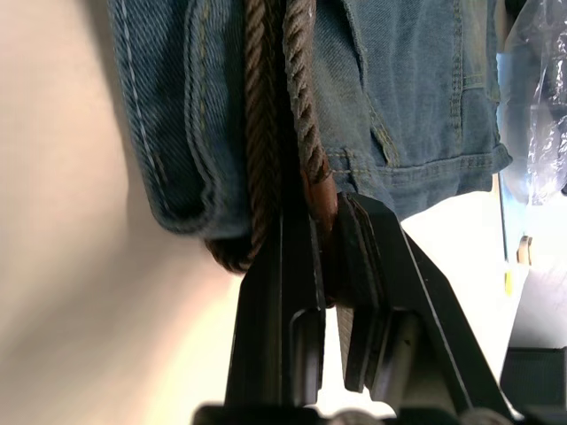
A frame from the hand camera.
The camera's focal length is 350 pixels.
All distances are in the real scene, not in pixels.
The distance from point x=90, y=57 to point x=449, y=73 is 22.2 centimetres.
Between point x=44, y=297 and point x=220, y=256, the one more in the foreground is point x=44, y=297.
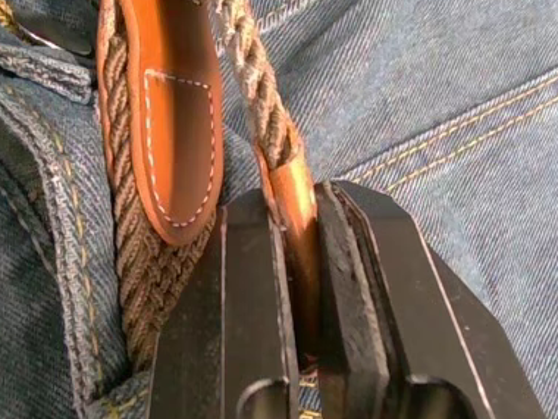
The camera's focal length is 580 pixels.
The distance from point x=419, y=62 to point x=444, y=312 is 10.7 centimetres.
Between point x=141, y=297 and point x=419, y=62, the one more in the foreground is point x=141, y=297.
